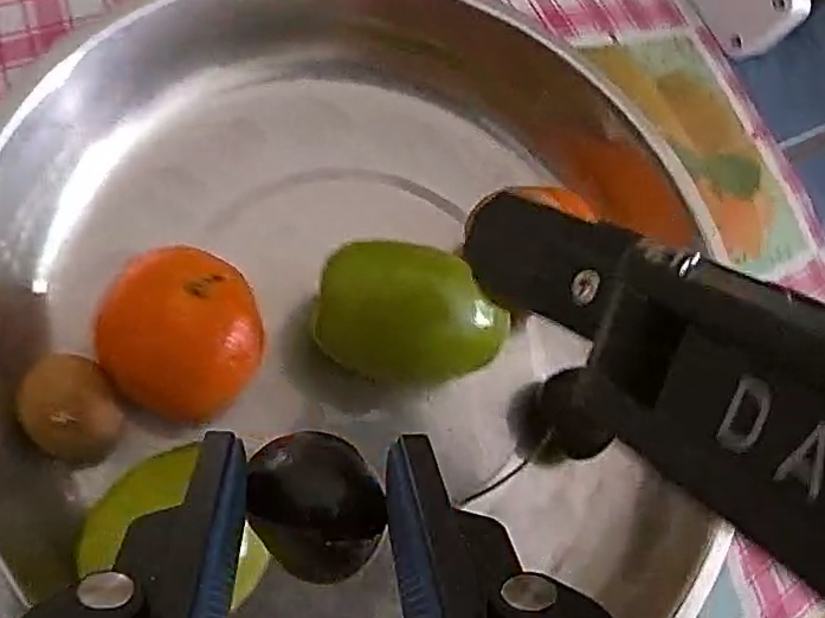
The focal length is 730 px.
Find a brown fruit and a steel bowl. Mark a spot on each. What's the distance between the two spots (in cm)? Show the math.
Brown fruit: at (69, 406), depth ≈ 16.0 cm
Steel bowl: at (12, 187), depth ≈ 17.4 cm
Gap across the image ≈ 5.6 cm
Depth gap = 17.4 - 16.0 = 1.4 cm
Straight-line distance = √(gap across the image² + depth gap²) = √(5.6² + 1.4²) = 5.8 cm
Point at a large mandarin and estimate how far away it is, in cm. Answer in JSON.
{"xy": [178, 332], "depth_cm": 16.0}
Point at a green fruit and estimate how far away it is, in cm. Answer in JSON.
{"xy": [403, 311], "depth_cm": 17.8}
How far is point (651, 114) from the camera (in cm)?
27.4
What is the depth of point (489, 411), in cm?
20.8
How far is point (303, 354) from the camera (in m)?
0.20
